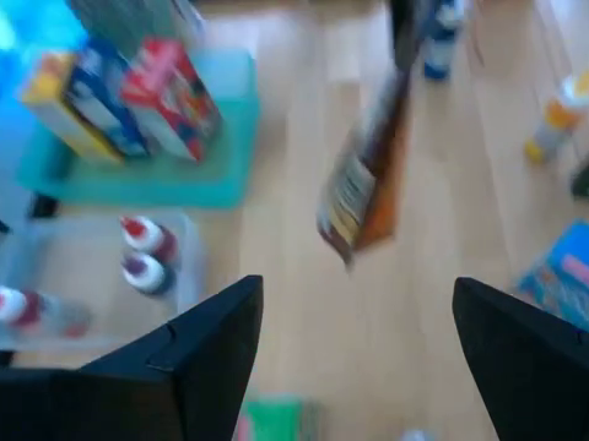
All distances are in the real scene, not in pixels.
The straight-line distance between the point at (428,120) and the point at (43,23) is 2342 mm.
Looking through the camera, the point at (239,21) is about 597 mm away.
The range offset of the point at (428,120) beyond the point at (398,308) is 83 mm.
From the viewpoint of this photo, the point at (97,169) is 523 mm away.
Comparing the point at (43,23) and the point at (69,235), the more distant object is the point at (43,23).
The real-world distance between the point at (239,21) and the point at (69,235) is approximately 384 mm.
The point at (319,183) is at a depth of 462 mm.
